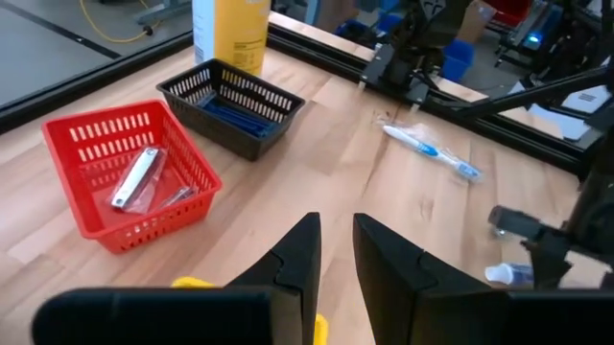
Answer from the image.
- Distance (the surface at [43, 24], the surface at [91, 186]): 2.49 meters
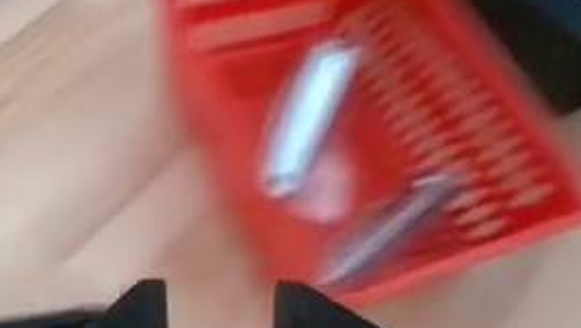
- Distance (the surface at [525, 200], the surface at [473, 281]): 0.04 meters
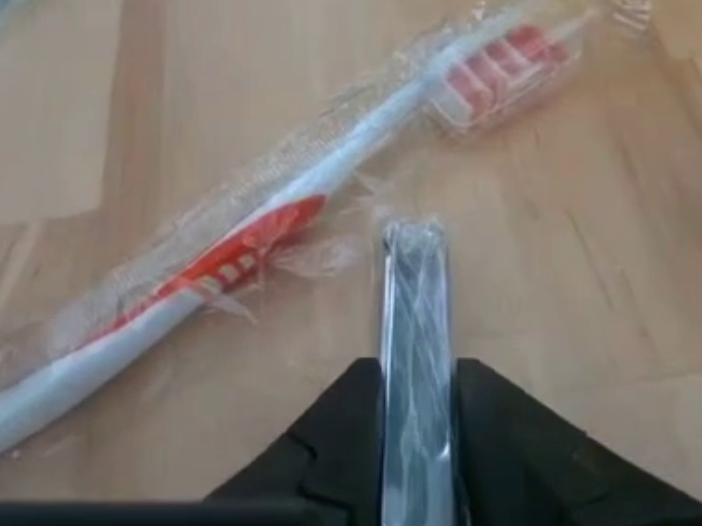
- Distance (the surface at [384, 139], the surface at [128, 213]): 0.06 meters
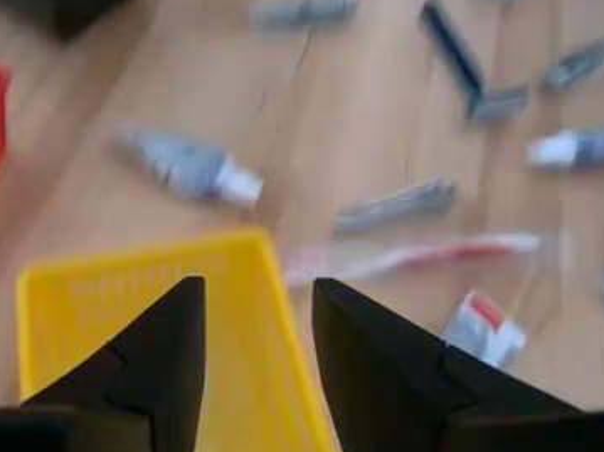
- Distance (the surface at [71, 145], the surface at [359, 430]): 0.29 meters
